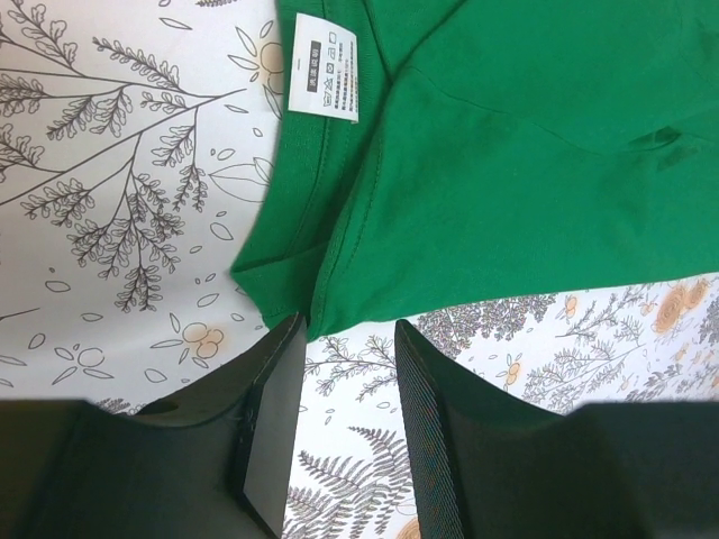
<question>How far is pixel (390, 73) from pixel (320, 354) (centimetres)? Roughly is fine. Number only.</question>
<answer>13</answer>
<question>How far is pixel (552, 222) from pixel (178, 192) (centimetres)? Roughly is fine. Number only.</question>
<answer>20</answer>
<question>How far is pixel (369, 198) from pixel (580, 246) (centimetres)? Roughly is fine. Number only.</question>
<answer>16</answer>
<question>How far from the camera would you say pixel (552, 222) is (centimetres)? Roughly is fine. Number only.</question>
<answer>25</answer>
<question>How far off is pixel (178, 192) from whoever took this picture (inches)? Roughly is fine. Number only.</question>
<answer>6</answer>
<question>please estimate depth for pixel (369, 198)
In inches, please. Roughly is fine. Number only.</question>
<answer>7</answer>
